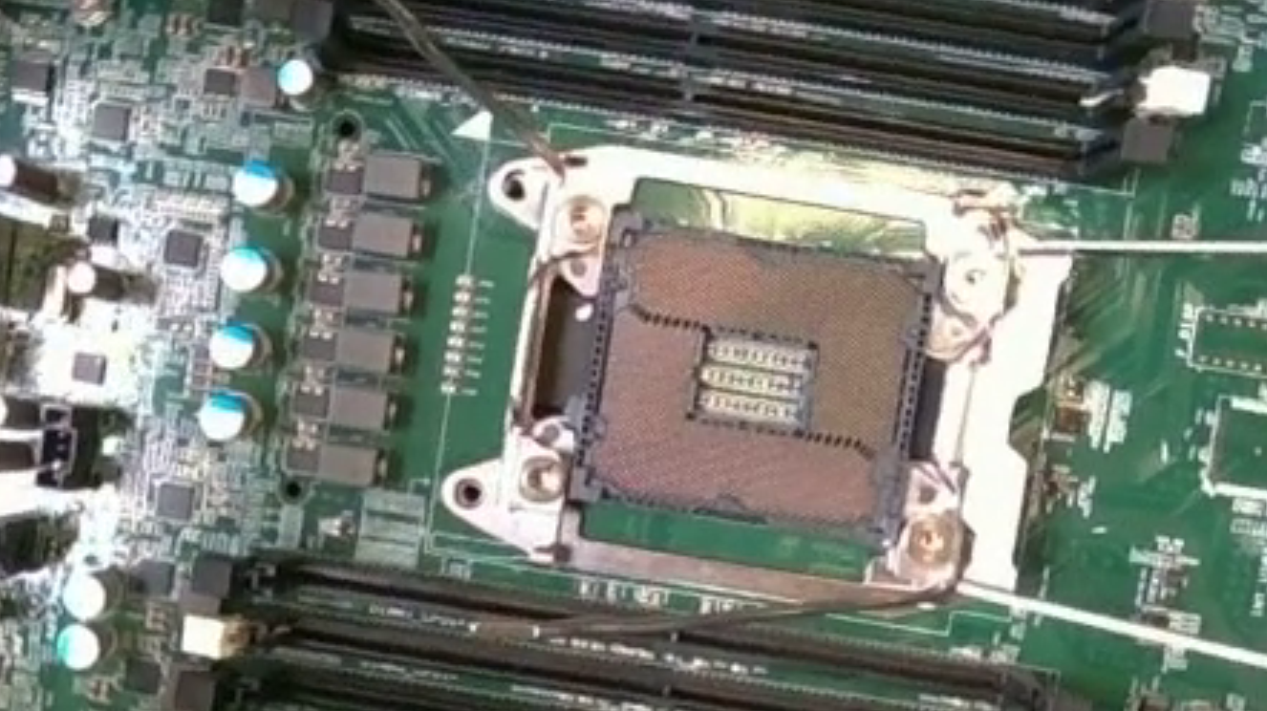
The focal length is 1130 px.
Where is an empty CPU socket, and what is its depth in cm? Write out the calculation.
Location: (746, 368)
Edges: (603, 360), (916, 400)
Size in the image = √((916 - 603)² + (400 - 360)²) = 316 px
True size ≈ 5.6 cm
Depth = focal length · true size / size in the image = 1130 · 5.6 / 316 = 20.0 cm
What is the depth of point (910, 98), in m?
0.201
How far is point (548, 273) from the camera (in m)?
0.203
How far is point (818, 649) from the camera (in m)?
0.204
